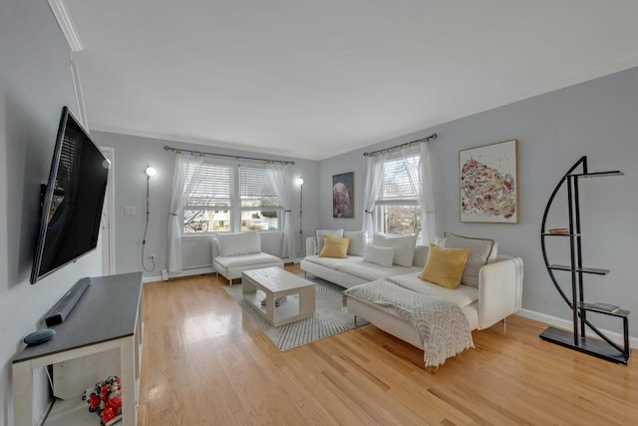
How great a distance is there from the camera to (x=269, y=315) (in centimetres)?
264

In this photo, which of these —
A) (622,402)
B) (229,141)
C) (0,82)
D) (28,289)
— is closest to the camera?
(0,82)

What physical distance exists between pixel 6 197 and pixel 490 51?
10.2 feet

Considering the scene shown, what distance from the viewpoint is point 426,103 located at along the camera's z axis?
3020 millimetres

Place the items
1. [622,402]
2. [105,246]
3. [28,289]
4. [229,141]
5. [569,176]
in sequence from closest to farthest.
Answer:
1. [28,289]
2. [622,402]
3. [569,176]
4. [105,246]
5. [229,141]

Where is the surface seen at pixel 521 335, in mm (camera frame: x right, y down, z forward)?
(1935, 1170, 2443)

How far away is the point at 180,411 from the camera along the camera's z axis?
154 centimetres

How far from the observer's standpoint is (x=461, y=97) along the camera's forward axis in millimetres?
2873

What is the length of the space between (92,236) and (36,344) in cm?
113

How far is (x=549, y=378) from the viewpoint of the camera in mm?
1811

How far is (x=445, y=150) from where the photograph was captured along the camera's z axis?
350 cm

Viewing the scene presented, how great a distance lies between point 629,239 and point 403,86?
2.40 m

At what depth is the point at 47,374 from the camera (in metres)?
1.47

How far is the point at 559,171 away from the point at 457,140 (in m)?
1.14

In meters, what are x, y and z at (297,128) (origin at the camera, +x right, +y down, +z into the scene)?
(-0.33, -1.30, 3.93)

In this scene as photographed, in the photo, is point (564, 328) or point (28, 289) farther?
point (564, 328)

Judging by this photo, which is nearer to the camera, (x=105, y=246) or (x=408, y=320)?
(x=408, y=320)

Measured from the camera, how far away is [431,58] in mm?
2141

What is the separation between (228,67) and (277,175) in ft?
10.5

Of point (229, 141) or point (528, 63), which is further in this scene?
point (229, 141)

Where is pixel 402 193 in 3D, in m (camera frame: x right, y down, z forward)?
(1.35, -0.32, 4.16)

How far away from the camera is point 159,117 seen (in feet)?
11.4

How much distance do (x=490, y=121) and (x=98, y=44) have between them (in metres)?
3.88
